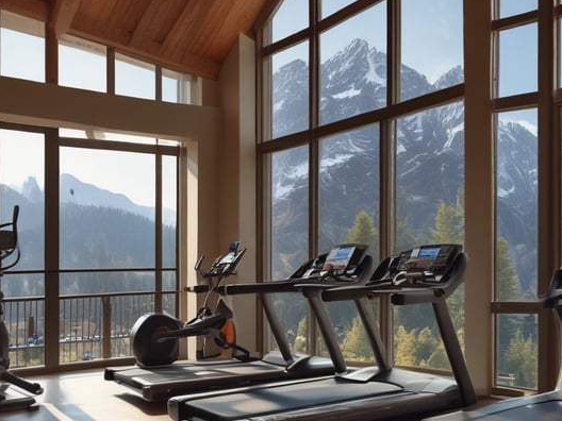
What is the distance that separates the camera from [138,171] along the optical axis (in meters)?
8.56

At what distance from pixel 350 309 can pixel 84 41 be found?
447cm

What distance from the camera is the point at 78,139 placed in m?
8.10

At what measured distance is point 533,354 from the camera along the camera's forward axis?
18.0 feet

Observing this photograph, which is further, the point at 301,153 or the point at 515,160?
the point at 301,153

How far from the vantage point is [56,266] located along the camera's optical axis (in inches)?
308

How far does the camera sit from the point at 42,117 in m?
7.50

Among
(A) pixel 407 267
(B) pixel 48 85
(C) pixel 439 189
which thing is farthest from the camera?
(B) pixel 48 85

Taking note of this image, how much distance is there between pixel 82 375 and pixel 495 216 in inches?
181

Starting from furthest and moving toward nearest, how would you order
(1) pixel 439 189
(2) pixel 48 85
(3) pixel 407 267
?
(2) pixel 48 85
(1) pixel 439 189
(3) pixel 407 267

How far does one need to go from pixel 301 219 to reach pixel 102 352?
2838mm

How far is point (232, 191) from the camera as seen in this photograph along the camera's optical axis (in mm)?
8612

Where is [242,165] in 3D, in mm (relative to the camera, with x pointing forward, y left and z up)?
(8547, 489, 570)

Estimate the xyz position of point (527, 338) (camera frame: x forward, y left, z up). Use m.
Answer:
(5.52, -2.03, -1.05)

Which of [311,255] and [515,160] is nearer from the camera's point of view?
[515,160]

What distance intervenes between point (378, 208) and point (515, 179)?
1.62 meters

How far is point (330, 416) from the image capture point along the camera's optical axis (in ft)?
13.9

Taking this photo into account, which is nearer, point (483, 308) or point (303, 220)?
point (483, 308)

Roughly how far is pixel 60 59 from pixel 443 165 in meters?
4.61

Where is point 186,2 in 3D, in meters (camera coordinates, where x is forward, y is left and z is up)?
(8.27, 1.14, 2.53)

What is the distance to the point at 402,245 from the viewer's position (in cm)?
671

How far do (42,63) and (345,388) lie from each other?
5199 mm

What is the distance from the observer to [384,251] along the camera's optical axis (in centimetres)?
681
